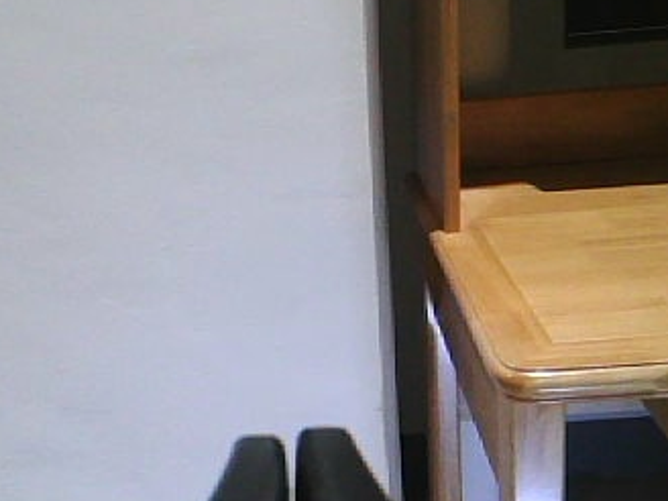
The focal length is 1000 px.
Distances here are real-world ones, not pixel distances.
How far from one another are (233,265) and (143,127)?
0.502ft

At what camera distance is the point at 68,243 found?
3.026 feet

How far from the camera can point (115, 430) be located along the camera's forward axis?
0.99m

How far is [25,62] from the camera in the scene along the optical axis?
0.86 m

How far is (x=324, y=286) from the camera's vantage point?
0.95m

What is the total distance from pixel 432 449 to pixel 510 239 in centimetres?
40.2

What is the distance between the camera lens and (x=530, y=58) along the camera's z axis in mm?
1159

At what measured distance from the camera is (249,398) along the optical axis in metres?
0.99

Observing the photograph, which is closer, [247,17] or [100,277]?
[247,17]

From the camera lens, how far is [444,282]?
2.867 ft

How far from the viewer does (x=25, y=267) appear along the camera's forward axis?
92.7cm

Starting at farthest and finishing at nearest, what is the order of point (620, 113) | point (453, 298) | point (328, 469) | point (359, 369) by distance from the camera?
point (620, 113)
point (359, 369)
point (453, 298)
point (328, 469)

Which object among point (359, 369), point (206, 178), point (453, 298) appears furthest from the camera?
point (359, 369)

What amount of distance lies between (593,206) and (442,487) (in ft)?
1.43

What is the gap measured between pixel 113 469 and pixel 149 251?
0.23 meters

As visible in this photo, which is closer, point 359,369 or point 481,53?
point 359,369

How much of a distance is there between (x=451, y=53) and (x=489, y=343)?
29.1 centimetres

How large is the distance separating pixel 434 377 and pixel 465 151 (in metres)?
0.26

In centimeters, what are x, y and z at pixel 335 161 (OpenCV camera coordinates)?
(0.1, -8.0, 91.2)

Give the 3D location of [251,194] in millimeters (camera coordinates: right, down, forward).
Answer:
(-75, -51, 919)

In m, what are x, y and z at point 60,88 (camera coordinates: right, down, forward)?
(-0.239, -0.141, 0.874)

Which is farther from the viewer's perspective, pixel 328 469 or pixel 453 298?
pixel 453 298

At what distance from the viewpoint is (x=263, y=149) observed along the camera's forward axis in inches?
35.62
